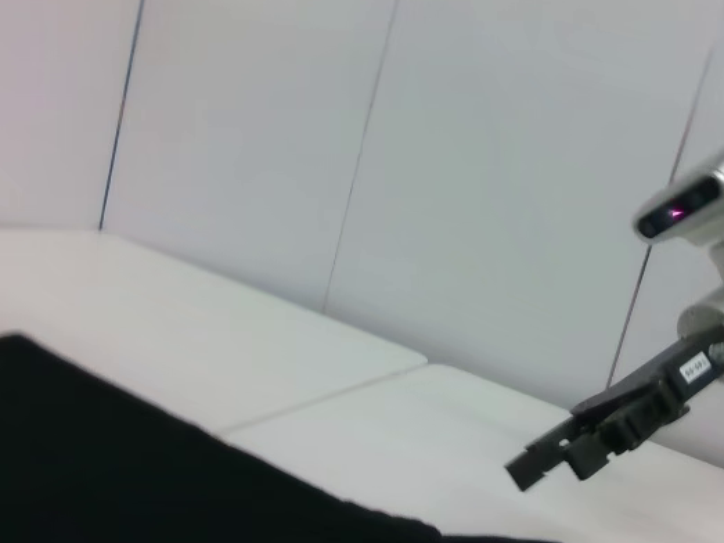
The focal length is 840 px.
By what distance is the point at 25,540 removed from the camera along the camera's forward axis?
45.2 cm

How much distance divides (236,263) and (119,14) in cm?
35.6

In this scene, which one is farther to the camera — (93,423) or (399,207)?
(399,207)

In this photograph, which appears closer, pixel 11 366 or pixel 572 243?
pixel 11 366

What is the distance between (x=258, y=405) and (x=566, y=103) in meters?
0.45

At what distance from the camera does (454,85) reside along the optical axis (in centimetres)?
93.8

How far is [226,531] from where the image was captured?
50.4 cm

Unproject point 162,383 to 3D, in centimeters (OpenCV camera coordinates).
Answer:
(-16.7, 9.4, 71.4)

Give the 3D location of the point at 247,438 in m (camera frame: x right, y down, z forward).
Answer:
(-0.087, 0.127, 0.644)

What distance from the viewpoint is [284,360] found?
84.6 centimetres

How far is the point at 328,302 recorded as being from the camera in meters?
1.04

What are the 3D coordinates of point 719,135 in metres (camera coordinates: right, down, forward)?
(0.346, -0.133, 0.819)

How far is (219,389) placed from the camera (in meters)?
0.73

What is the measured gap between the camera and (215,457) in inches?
23.38

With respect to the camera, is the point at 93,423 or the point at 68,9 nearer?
the point at 93,423

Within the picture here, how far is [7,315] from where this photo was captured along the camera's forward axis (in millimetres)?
790

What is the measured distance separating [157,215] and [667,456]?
710 millimetres

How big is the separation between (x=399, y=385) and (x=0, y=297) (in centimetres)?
40.0

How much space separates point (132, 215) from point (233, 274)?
181 mm

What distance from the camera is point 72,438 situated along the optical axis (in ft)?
1.89

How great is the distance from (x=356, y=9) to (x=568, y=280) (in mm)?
397
